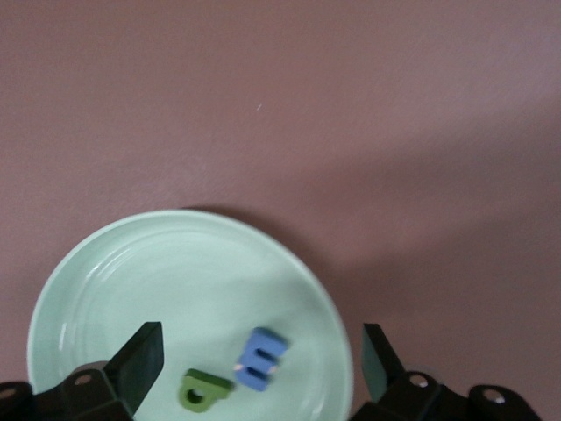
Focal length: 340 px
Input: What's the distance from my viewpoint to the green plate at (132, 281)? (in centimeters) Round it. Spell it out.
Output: Twenty-two centimetres.
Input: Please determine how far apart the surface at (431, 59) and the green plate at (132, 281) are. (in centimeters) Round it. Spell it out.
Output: Twenty-three centimetres.
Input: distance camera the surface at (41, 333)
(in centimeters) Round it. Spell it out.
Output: Twenty-one centimetres.
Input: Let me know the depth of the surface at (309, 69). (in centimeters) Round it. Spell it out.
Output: Twenty-one centimetres.
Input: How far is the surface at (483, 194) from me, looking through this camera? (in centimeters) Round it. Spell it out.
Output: Twenty-one centimetres.
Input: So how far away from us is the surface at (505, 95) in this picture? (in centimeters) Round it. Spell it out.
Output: Twenty centimetres.
